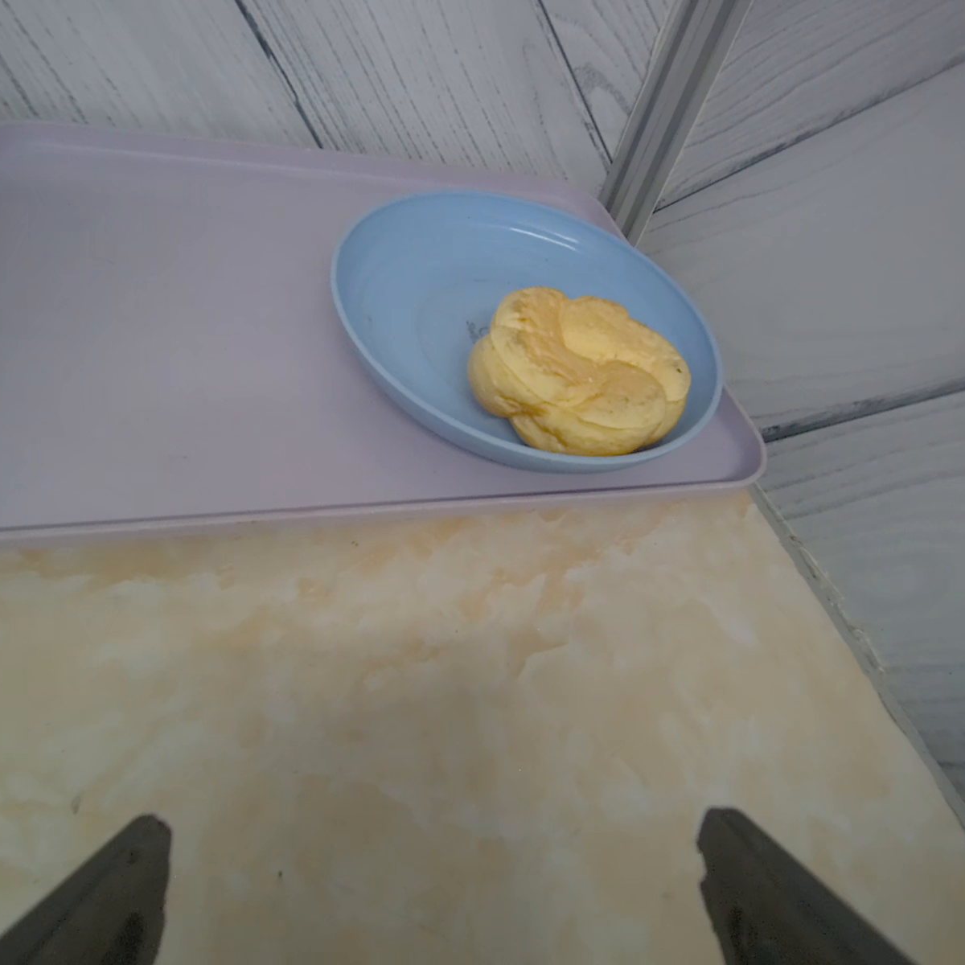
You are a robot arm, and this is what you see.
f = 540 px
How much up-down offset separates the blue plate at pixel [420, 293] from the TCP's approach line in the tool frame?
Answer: up by 5.8 cm
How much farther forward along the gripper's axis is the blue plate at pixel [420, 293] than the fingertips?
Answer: approx. 23.5 cm
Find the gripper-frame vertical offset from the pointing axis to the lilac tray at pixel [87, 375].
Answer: up by 3.8 cm
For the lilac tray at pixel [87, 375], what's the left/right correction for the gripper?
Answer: left by 13.8 cm
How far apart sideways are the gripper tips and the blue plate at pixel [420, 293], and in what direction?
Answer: left by 0.8 cm
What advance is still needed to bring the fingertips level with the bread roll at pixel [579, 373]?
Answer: approx. 15.8 cm
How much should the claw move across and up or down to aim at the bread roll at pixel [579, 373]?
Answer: right by 5.8 cm / up by 3.8 cm
